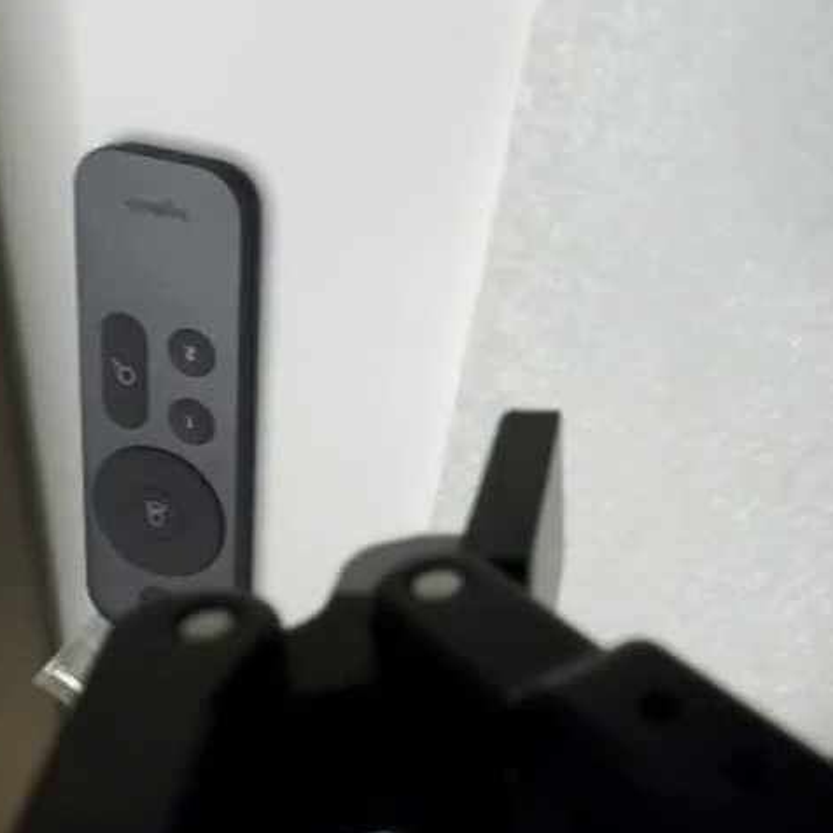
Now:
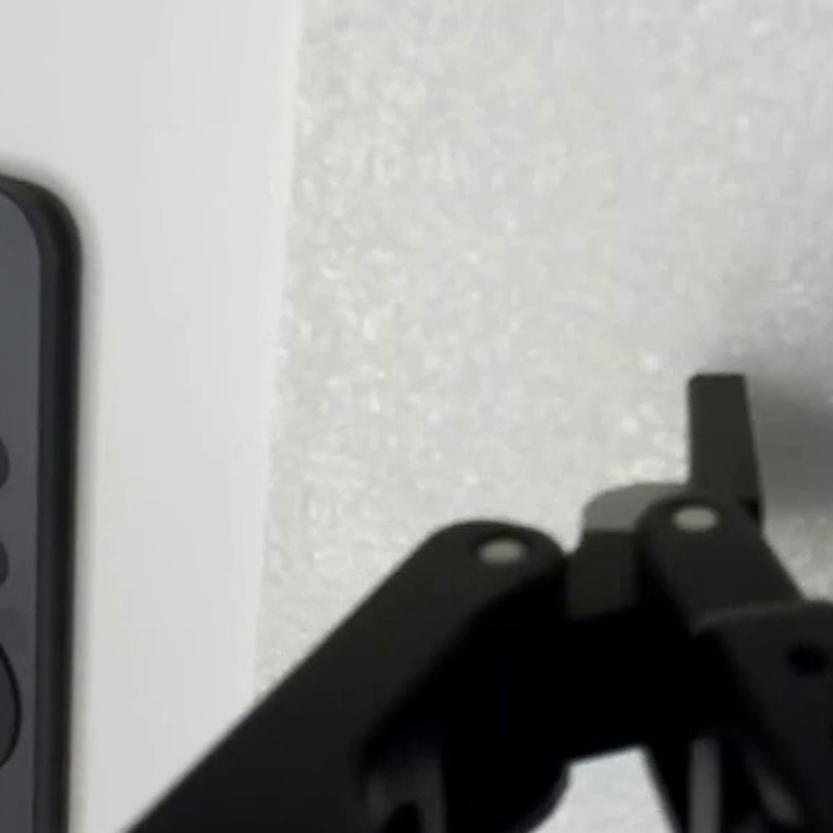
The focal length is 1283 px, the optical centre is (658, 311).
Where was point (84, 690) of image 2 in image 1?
[263, 511]
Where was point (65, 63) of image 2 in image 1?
[246, 77]
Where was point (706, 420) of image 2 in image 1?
moved
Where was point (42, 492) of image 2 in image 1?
[241, 376]
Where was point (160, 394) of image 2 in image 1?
[324, 304]
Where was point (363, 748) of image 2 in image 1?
on the gripper
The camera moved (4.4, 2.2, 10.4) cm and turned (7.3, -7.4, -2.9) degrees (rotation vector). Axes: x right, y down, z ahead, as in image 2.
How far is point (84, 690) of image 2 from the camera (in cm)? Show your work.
Same point in image 1: (263, 511)
Lens distortion: small
With the camera's turn undone = (263, 511) rotated by (-7.3, 7.4, 2.9) degrees = (417, 657)
Shift in x = 417 − 84 = 333 px
Pixels from centre = 417 − 658 = -241 px
Depth = (focal length × move right − pixels from centre × move ahead) ÷ shift = (1283 × 4.4 − (-241) × 10.4) ÷ 333 = (5645.2 − (-2506.4)) ÷ 333 = 8151.6 ÷ 333 = 24.5 cm
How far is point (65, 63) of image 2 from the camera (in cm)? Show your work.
Same point in image 1: (246, 77)
Lens distortion: small
With the camera's turn undone = (246, 77) rotated by (-7.3, 7.4, 2.9) degrees = (435, 232)
Shift in x = 435 − 65 = 370 px
Pixels from centre = 435 − 658 = -223 px
Depth = (focal length × move right − pixels from centre × move ahead) ÷ shift = (1283 × 4.4 − (-223) × 10.4) ÷ 370 = (5645.2 − (-2319.2)) ÷ 370 = 7964.4 ÷ 370 = 21.5 cm
